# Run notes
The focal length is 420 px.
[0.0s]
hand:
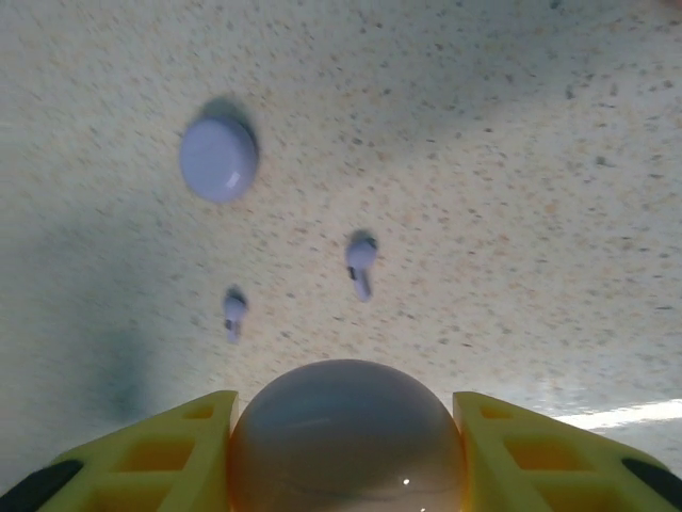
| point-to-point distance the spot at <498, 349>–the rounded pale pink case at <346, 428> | 15.5 centimeters |
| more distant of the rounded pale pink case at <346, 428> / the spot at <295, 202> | the spot at <295, 202> |
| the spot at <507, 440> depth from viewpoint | 6.9 centimeters |
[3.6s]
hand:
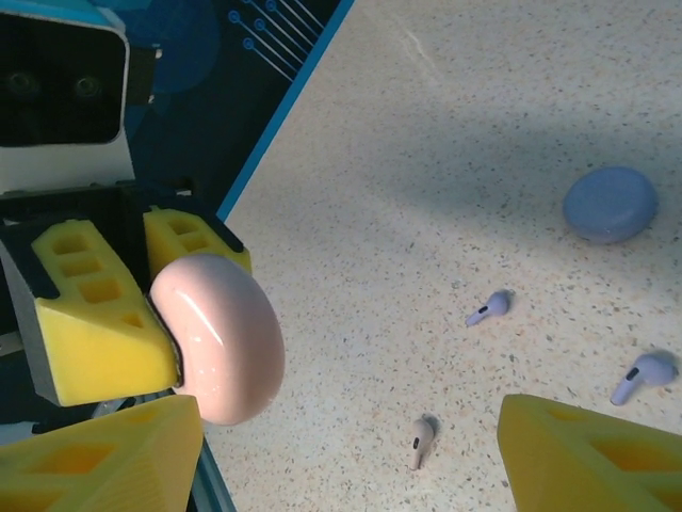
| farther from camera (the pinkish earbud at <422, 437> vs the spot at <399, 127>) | the spot at <399, 127> |
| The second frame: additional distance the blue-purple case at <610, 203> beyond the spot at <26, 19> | 13.0 centimeters |
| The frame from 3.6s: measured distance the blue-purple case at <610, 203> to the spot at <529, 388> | 12.2 centimeters |
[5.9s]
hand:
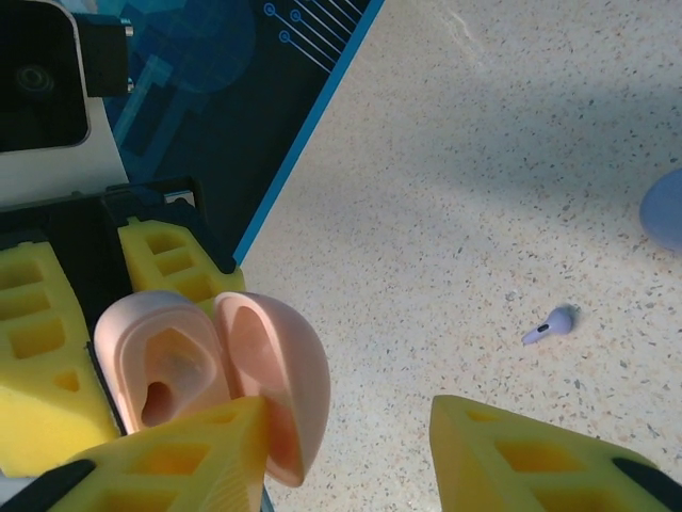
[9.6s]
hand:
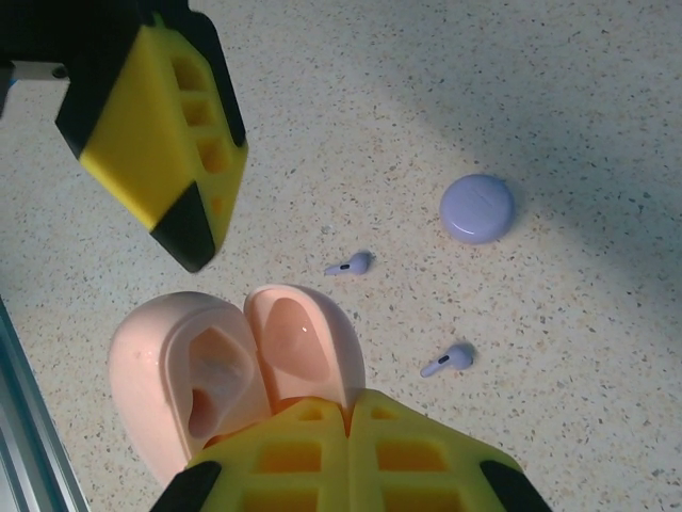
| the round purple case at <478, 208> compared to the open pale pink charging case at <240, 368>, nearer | the open pale pink charging case |
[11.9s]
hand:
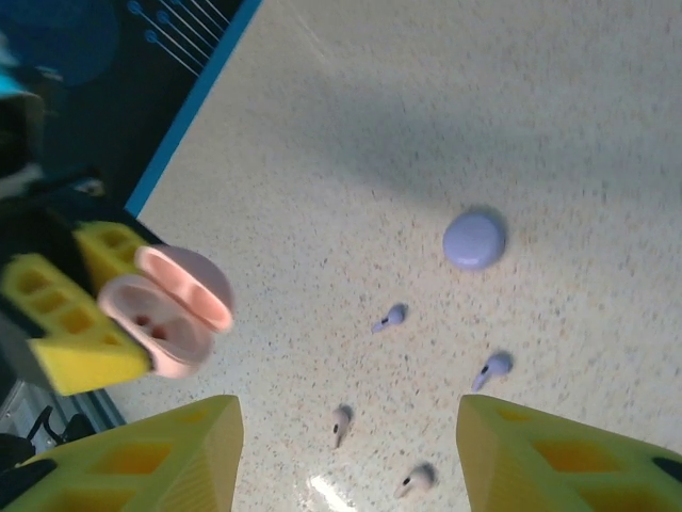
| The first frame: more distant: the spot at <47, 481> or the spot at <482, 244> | the spot at <482, 244> |
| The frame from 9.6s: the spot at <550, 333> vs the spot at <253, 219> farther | the spot at <253, 219> |
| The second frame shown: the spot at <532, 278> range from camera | 28.2 centimeters |
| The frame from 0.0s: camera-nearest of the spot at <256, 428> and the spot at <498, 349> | the spot at <256, 428> |
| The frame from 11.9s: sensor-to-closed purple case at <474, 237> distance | 33.8 centimeters |
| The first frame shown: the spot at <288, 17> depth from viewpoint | 21.9 centimeters |
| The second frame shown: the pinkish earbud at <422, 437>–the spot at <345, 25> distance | 63.2 centimeters |
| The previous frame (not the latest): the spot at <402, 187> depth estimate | 32.0 centimeters |
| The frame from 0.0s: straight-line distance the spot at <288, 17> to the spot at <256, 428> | 21.3 centimeters |
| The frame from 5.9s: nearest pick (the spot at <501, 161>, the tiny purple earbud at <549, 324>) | the tiny purple earbud at <549, 324> |
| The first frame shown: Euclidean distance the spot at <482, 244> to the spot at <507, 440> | 14.4 centimeters |
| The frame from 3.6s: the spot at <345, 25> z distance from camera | 66.7 centimeters |
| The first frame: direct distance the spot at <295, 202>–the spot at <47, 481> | 19.2 centimeters |
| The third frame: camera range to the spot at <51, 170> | 13.4 centimeters |
